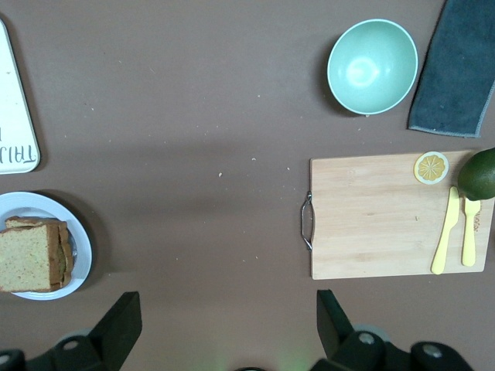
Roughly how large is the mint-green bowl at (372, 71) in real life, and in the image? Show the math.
Physical size ≈ 13.5 cm
Edges: (372, 19), (372, 114)
Size in pixels = 114 - 19 = 95 px
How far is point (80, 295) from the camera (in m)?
0.617
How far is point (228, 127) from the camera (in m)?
0.521
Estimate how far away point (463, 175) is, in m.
0.490
